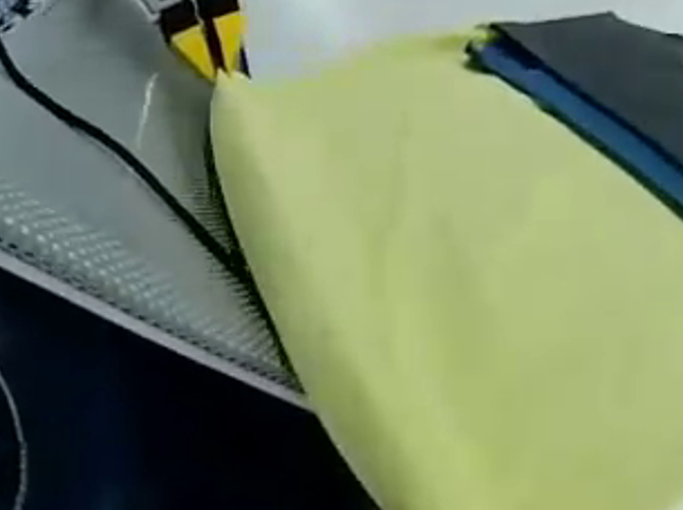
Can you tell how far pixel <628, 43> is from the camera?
I'd estimate 30.3 centimetres.
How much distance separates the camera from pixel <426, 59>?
It's 33.1 centimetres away.
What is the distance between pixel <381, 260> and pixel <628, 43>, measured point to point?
My estimate is 29.3 centimetres.
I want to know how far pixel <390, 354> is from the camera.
About 15.1 centimetres.
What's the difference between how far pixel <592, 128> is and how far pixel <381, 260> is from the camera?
Close to 5.5 centimetres.
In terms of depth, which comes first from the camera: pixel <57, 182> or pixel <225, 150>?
That's pixel <57, 182>.
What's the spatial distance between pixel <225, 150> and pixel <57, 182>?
Roughly 10.9 centimetres in a straight line.
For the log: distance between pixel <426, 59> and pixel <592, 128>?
Roughly 14.0 centimetres in a straight line.
